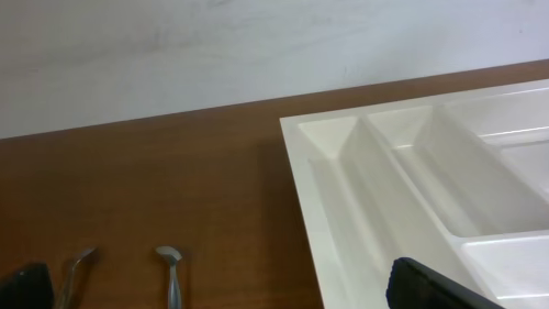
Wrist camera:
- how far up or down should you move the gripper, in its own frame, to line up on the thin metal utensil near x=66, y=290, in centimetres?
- down by 17.8 cm
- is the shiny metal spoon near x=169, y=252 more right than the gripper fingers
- no
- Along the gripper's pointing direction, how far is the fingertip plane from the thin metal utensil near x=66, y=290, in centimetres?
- 15.9 cm
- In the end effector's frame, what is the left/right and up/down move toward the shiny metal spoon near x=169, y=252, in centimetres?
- left by 5.0 cm, then down by 15.8 cm
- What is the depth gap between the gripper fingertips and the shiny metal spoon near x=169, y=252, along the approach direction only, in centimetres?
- 18.8 cm
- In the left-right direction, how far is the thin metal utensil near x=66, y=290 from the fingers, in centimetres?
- left by 14.0 cm
